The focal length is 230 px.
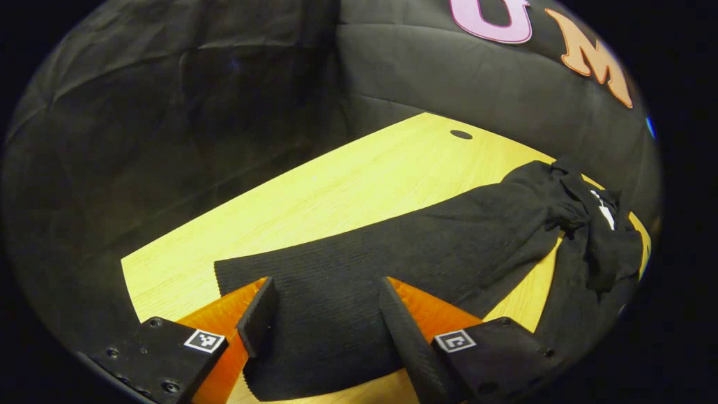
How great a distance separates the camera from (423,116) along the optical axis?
1.686 ft

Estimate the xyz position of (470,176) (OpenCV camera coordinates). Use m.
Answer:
(0.153, -0.036, 0.270)

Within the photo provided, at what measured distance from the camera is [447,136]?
397 millimetres

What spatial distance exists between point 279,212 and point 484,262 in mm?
187

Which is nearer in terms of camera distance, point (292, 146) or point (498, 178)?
point (498, 178)

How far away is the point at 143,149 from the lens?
0.246 m

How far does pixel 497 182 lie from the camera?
26.6cm

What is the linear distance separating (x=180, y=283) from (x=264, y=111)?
1.657ft

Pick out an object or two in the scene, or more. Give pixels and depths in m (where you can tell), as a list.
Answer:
- white tag [604,210]
- black jacket [587,235]
- yellow wooden worktop [329,192]: 0.222 m

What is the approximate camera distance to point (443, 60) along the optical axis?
1.627 feet

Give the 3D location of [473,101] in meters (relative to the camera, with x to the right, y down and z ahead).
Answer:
(0.352, -0.326, 0.527)

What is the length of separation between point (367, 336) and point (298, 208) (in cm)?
13.8

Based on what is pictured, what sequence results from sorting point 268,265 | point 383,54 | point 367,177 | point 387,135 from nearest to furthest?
point 268,265, point 367,177, point 387,135, point 383,54

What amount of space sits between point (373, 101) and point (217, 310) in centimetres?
78.0

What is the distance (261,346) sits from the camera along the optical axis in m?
0.085

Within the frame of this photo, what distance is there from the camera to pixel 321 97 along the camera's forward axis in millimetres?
648

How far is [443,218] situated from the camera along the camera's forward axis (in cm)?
20.1

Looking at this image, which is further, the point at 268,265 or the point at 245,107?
the point at 245,107
